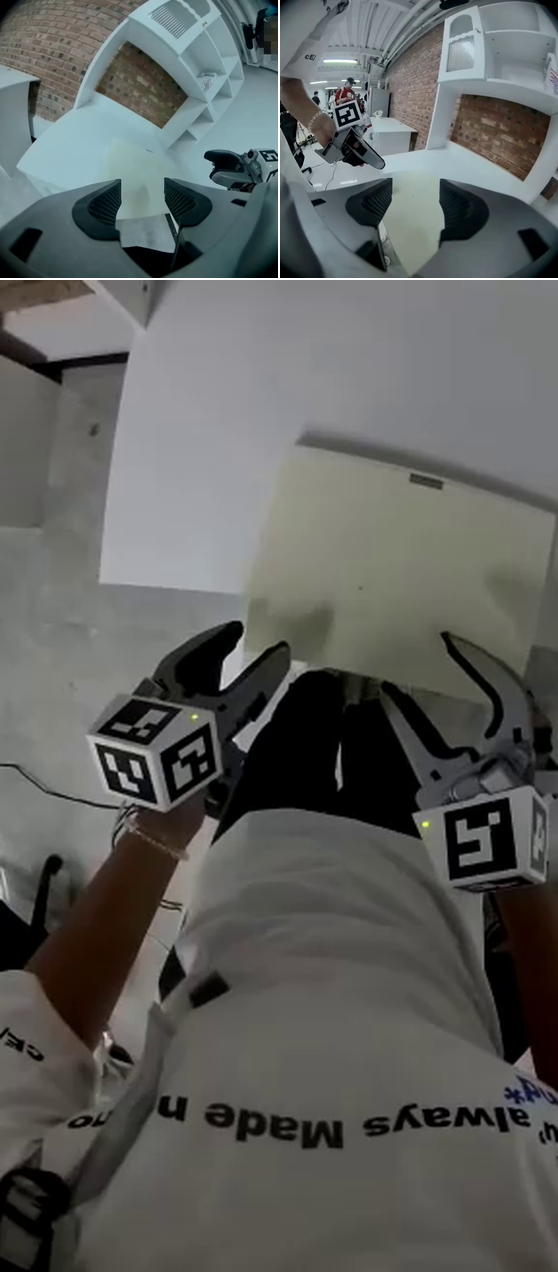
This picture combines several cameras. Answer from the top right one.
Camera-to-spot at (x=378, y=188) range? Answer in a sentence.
Its depth is about 64 millimeters.

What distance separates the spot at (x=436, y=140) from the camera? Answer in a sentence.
It's 694 millimeters away.

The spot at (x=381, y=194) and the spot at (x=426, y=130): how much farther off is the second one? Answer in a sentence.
The gap is 1018 millimeters.

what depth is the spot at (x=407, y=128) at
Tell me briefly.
1276 millimeters or so.

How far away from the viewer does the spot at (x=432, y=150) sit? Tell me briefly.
Roughly 671 millimeters.

